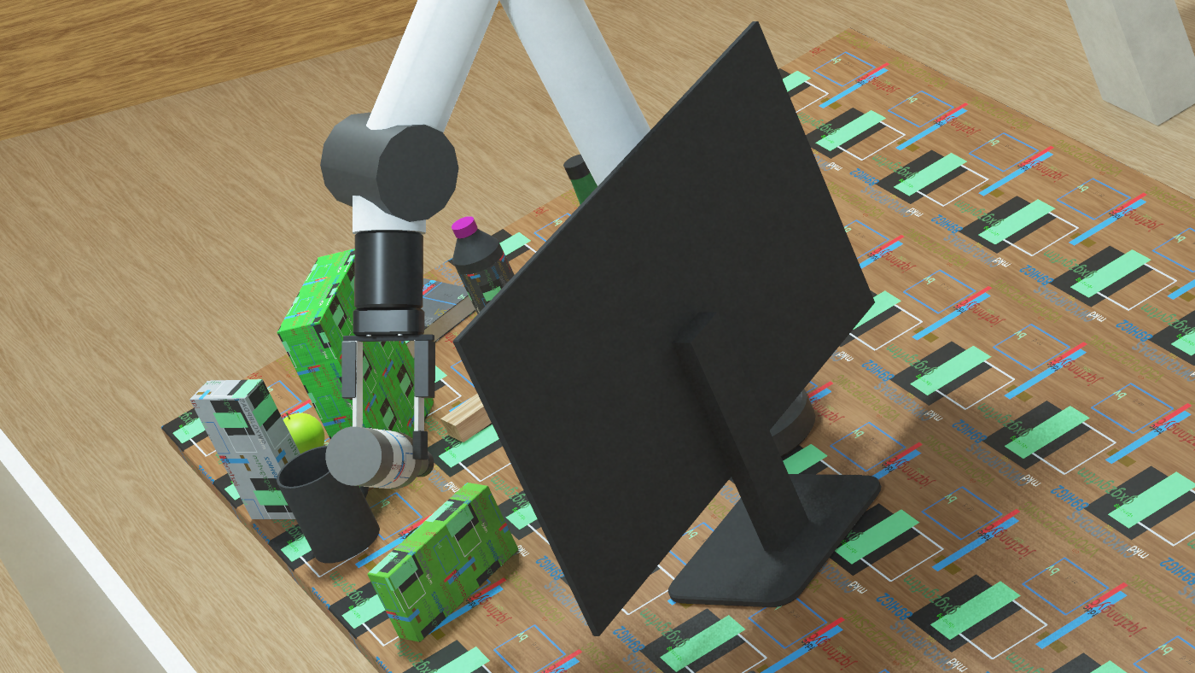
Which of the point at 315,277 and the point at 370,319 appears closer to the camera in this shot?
the point at 370,319

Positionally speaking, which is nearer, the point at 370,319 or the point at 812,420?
the point at 370,319

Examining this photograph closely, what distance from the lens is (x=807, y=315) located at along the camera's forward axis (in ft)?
13.558

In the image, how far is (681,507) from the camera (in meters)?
3.962

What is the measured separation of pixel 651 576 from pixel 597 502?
0.298 meters

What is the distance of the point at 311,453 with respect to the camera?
4.457 metres

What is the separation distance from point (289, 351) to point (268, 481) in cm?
16.9

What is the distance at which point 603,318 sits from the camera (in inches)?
152.28

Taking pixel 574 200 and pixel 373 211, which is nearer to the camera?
pixel 373 211

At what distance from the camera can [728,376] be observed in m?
3.982

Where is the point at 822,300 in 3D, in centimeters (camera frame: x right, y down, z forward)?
(24.3, -3.9, 415.4)

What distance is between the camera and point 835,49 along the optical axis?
16.752 ft

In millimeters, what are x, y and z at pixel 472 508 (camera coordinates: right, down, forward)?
(-138, 190, 4243)

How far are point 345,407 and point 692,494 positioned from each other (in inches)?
26.31

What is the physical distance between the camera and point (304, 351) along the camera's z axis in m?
4.478

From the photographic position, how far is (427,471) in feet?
13.469

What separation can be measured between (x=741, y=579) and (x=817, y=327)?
299 mm

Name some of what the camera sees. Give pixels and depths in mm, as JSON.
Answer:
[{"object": "bottle", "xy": [375, 459], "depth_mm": 3893}, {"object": "mug", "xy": [327, 508], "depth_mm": 4401}]
